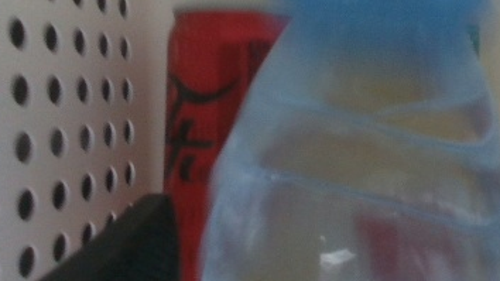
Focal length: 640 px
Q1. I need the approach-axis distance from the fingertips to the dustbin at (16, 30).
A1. 6.7 centimetres

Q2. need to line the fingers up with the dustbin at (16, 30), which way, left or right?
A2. left

